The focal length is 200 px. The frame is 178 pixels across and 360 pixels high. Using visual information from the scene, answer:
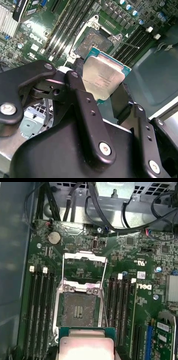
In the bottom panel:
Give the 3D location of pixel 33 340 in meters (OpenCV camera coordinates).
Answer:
(-0.087, 0.109, 0.297)

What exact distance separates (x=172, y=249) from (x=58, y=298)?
0.662 ft

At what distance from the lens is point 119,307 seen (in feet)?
1.017

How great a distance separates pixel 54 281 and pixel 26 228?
0.093 m

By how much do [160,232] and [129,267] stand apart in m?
0.078

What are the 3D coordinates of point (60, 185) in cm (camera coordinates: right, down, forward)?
(-4.9, -14.5, 32.7)

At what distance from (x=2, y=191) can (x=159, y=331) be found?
26.0 centimetres

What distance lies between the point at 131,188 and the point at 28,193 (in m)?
0.147

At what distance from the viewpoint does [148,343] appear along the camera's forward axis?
0.996 ft

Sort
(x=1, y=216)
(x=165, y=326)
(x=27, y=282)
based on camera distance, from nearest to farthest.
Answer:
(x=1, y=216) < (x=165, y=326) < (x=27, y=282)

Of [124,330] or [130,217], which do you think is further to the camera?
[130,217]

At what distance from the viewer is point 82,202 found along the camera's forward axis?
337 mm

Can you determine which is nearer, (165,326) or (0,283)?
(0,283)

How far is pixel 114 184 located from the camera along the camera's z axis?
24.3cm

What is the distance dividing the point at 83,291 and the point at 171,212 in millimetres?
183

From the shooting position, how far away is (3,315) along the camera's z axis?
0.233m

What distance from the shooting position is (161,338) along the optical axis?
0.889ft

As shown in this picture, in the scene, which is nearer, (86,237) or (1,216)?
(1,216)

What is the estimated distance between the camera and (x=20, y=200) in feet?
0.812

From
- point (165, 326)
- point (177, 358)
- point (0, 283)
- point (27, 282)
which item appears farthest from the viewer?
point (27, 282)

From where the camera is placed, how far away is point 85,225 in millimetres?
320

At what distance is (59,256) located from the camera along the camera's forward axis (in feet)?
1.027

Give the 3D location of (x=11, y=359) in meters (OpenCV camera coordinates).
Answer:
(-0.115, 0.132, 0.278)
